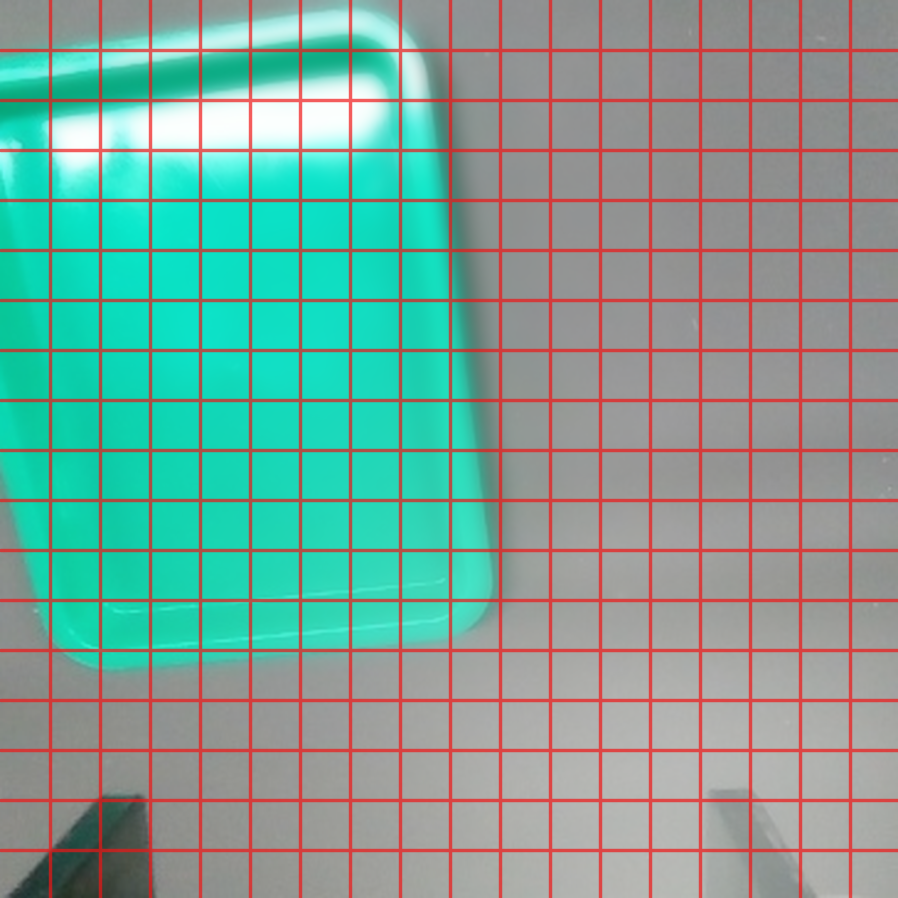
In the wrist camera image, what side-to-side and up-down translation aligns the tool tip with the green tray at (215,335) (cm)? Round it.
15 cm to the left / 12 cm up.
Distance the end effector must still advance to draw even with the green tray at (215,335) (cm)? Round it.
Approx. 38 cm.
